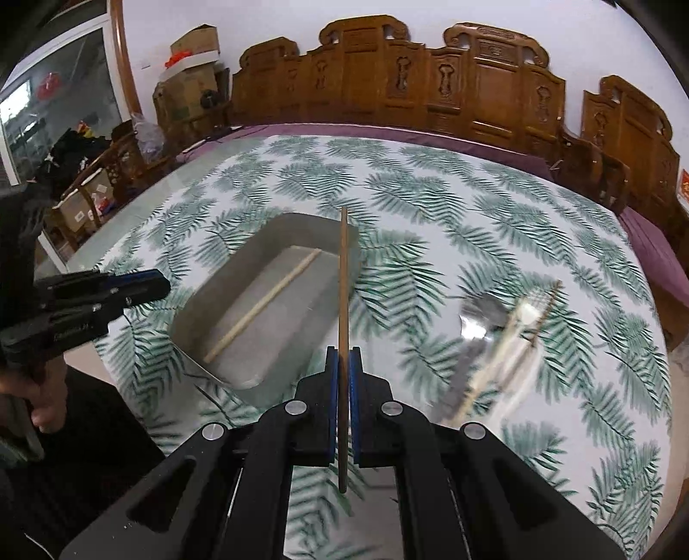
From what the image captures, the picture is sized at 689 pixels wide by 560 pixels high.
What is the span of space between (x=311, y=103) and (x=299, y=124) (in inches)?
6.47

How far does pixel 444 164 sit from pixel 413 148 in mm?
121

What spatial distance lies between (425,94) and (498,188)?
0.93 meters

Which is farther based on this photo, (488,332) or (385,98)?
(385,98)

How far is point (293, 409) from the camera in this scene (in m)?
0.08

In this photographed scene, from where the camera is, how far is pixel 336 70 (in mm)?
1108

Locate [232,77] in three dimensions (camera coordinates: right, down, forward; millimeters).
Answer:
(-836, -1617, 1399)

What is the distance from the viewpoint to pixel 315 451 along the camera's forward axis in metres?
0.07

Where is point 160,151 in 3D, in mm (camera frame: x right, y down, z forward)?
(-1282, -981, 1351)

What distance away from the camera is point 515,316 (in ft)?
0.82

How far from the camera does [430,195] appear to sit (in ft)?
1.40

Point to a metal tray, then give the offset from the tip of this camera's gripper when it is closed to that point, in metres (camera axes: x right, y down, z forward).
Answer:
(276, 224), offset (-0.086, -0.120, 0.194)

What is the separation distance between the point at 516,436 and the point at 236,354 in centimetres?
28.3

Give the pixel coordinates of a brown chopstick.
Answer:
(343,302)

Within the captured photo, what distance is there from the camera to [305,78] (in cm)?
120.9

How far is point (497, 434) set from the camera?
0.578 feet

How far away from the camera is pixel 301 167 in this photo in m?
0.56

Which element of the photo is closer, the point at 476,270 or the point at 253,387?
the point at 253,387

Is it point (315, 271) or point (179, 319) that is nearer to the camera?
point (179, 319)
